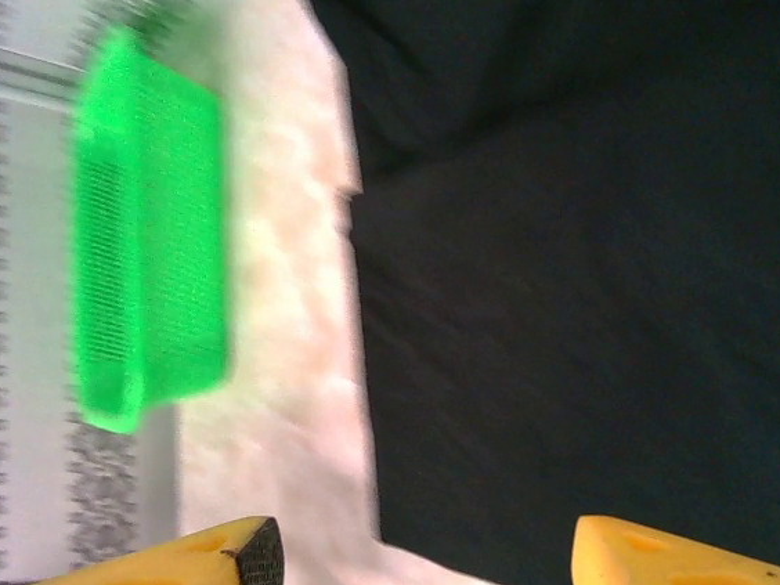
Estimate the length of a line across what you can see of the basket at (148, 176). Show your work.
Actual size ≈ 30.9 cm
Opposite edges: (147, 56), (152, 405)
Apparent size = sqrt((152 - 147)^2 + (405 - 56)^2) = 349 px
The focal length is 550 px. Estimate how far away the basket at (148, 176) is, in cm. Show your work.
Depth = focal length * actual size / apparent size = 550 * 30.9 / 349 = 48.7 cm
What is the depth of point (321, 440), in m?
0.414
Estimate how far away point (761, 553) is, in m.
0.189
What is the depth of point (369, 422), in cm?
34.2
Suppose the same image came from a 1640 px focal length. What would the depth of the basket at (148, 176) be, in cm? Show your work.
Depth = focal length * actual size / apparent size = 1640 * 30.9 / 349 = 145.2 cm
